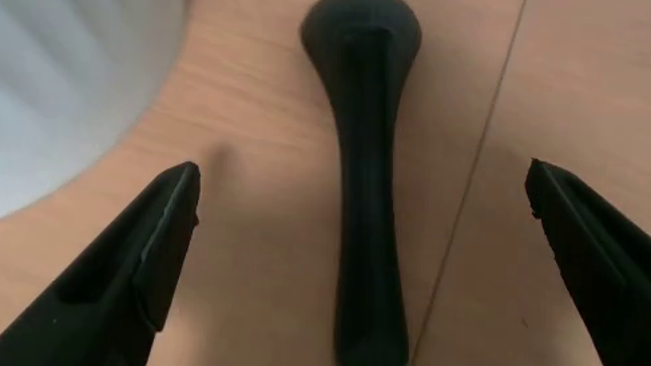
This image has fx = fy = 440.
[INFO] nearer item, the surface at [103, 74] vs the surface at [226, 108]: The surface at [103, 74]
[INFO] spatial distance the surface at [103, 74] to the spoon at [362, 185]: 9.5 cm
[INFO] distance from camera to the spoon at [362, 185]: 15.2 cm
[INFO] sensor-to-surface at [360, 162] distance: 15.3 cm
